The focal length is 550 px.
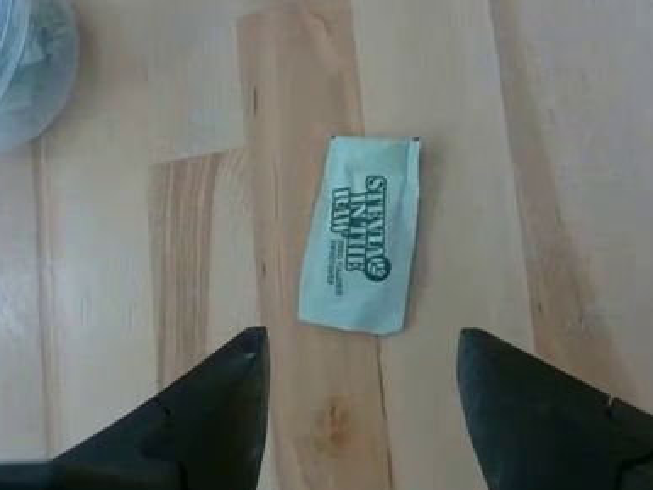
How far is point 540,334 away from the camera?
0.16 m

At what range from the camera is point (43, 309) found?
0.724ft

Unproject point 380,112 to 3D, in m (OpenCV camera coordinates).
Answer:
(0.017, -0.043, 0.180)

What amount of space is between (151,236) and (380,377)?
0.328 feet

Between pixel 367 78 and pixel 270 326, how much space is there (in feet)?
0.29

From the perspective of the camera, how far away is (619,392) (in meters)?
0.15

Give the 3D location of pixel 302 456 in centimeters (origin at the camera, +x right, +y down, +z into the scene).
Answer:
(-0.8, 7.0, 17.9)

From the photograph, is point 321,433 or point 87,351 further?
point 87,351

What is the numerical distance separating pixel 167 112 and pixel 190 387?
0.15 metres

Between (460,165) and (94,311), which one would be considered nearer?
(460,165)

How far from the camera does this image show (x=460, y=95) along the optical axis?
17.2cm

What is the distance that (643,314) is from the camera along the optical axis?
0.15 m

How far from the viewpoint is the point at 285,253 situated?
0.19 m

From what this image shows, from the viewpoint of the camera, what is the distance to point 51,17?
20.9 centimetres

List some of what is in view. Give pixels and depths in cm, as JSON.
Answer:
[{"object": "packet", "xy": [358, 258], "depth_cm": 17.4}]

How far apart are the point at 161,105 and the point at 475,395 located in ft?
0.54

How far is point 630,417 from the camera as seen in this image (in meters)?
0.07

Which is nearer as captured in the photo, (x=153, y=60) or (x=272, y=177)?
(x=272, y=177)
